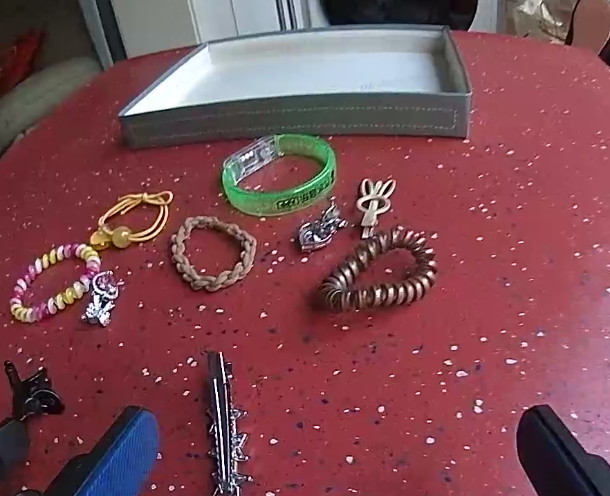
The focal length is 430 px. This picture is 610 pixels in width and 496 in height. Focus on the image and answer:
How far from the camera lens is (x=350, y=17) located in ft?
4.020

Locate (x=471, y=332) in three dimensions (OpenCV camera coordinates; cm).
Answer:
(7.3, 3.7, 17.6)

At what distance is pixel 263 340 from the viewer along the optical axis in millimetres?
190

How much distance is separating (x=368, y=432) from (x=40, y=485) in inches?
6.04

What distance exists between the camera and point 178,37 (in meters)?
1.107

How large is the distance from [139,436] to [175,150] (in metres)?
0.286

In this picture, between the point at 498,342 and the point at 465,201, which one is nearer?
the point at 498,342

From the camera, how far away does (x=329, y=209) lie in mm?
236

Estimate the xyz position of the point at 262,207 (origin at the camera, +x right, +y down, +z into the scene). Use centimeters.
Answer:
(-2.5, -2.4, 25.0)

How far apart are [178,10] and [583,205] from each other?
46.49 inches

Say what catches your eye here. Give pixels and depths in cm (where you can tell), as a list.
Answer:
- brown coil tie [377,268]
- silver spiked barrette [227,429]: 15.2 cm
- green bangle [279,174]
- shallow grey tray [299,120]: 31.2 cm

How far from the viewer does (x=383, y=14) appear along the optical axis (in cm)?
118.9

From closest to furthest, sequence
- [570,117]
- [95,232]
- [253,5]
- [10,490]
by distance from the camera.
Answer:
1. [10,490]
2. [95,232]
3. [570,117]
4. [253,5]

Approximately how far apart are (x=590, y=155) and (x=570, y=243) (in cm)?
11.3

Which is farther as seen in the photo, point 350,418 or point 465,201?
point 465,201

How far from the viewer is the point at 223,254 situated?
9.31 inches

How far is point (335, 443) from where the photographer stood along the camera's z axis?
5.88 inches

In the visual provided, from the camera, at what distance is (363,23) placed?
123.0 cm
